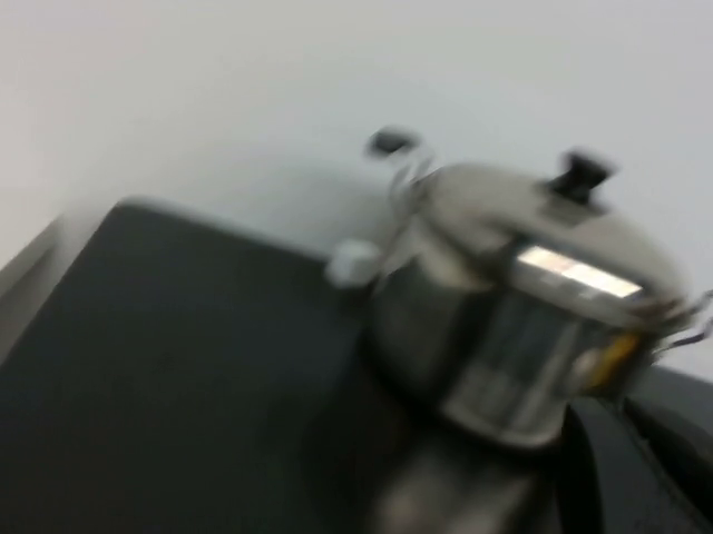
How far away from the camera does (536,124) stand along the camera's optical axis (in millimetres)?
616

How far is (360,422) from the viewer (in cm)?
45.1

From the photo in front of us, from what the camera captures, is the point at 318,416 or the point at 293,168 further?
the point at 293,168

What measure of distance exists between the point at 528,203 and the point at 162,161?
0.329 meters

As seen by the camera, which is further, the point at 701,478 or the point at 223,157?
the point at 223,157

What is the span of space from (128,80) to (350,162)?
0.204 meters

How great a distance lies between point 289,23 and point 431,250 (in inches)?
9.23

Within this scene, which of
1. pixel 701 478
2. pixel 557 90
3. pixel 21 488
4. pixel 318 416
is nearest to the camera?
pixel 701 478

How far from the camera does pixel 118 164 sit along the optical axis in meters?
0.615

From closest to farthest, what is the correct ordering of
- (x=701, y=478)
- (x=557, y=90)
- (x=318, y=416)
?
(x=701, y=478)
(x=318, y=416)
(x=557, y=90)

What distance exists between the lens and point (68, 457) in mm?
331

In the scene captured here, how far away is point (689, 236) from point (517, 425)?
320 mm

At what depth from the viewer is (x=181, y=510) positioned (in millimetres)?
327

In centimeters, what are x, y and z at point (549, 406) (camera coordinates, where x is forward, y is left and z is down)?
(49.0, -14.3, 9.5)

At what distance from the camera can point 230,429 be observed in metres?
0.395

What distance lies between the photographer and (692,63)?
1.955 feet

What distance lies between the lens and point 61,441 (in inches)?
13.35

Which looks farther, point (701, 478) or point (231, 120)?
point (231, 120)

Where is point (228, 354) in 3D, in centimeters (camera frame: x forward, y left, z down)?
(46.4, 8.5, 5.4)

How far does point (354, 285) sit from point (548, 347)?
0.228 m

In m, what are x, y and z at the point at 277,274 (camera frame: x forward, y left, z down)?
(0.608, 0.067, -0.002)

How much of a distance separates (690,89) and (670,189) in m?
0.096

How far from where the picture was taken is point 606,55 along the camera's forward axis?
0.589 metres
